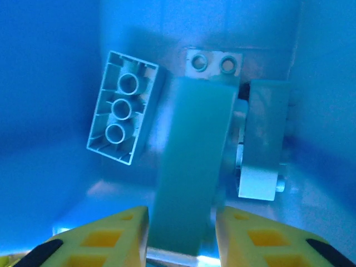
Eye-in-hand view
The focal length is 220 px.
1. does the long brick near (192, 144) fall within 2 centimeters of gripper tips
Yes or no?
no
